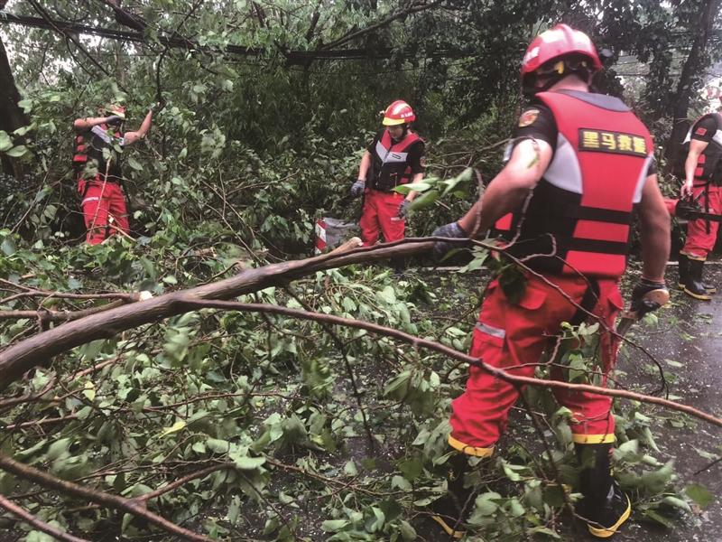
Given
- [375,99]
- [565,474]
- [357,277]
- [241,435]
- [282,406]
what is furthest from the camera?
[375,99]

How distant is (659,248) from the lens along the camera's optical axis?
198cm

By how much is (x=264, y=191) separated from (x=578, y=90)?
3885 millimetres

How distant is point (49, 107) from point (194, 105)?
1.64 metres

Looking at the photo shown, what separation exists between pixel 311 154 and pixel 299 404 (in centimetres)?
481

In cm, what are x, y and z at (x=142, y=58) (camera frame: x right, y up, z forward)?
(-342, 332, 758)

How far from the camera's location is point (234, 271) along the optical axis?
2525 millimetres

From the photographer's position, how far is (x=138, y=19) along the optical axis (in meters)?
5.14

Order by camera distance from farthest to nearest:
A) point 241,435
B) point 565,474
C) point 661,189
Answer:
point 661,189 → point 241,435 → point 565,474

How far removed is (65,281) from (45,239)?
1.96 meters

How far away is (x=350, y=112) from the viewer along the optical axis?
7719 millimetres

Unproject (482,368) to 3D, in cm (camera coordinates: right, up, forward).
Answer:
(27, -22, 109)

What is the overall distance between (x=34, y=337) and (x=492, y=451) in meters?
1.55

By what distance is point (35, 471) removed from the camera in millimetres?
984

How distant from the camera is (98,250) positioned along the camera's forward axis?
108 inches

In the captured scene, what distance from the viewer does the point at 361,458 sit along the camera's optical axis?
2.48 m

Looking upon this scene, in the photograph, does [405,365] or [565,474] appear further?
[405,365]

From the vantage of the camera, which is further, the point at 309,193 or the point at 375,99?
the point at 375,99

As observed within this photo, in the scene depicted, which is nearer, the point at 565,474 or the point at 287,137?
the point at 565,474

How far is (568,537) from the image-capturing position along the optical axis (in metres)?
1.97

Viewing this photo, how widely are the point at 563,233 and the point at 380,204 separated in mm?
3258

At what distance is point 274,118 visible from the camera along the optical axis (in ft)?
23.7

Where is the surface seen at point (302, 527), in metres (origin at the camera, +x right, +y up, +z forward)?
(-0.25, -1.08, 2.04)
